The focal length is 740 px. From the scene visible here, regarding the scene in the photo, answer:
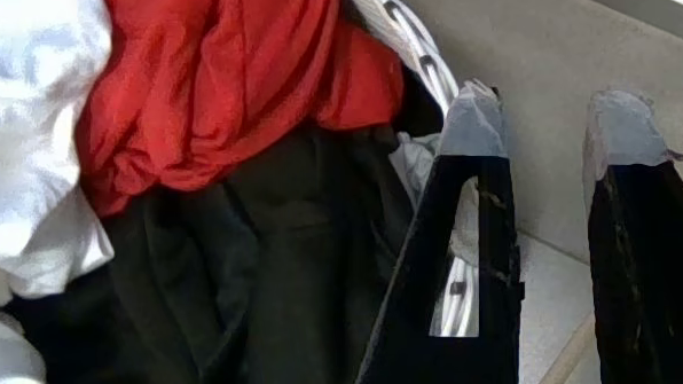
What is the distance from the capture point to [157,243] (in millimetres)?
428

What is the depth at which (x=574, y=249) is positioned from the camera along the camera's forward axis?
2.252 feet

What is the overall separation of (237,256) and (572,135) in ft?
1.288

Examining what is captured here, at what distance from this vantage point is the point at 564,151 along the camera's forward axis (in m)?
0.690

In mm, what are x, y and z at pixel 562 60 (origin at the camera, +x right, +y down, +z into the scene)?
(216, -128, 698)

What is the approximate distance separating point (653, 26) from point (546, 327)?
307 mm

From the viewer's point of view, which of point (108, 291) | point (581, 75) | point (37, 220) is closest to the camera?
point (37, 220)

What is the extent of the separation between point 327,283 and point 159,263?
9.4 cm

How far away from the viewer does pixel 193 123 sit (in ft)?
1.323

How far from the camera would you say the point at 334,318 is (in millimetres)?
394

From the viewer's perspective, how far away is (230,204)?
43.1cm

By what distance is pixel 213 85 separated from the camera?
1.297 feet

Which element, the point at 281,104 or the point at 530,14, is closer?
the point at 281,104

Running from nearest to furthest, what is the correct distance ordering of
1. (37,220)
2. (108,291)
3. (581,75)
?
(37,220) < (108,291) < (581,75)

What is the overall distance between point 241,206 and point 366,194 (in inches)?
2.77

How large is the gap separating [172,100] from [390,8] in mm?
120

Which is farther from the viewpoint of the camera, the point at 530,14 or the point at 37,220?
the point at 530,14

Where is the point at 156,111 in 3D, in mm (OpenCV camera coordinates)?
(-89, -41, 396)

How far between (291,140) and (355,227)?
0.209ft

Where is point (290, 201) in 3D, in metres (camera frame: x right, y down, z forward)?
(-0.024, 0.005, 0.412)

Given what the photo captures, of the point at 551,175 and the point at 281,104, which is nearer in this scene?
the point at 281,104

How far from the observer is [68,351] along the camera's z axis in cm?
47.9

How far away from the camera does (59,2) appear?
395 millimetres
